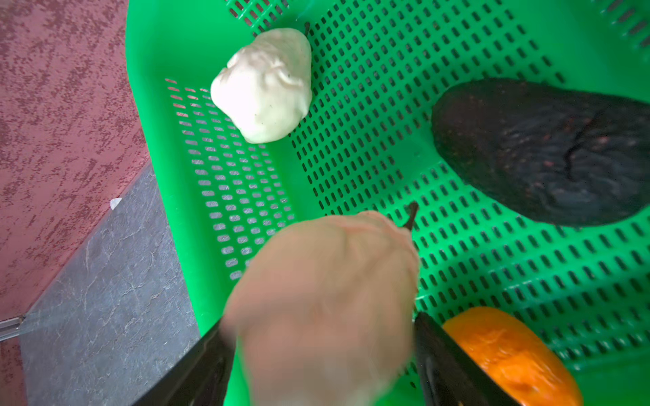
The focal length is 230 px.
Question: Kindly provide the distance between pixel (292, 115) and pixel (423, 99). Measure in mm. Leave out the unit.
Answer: 93

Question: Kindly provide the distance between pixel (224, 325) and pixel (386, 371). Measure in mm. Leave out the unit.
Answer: 61

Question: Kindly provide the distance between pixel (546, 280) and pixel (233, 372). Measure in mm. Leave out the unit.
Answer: 176

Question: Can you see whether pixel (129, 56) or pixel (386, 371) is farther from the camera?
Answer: pixel (129, 56)

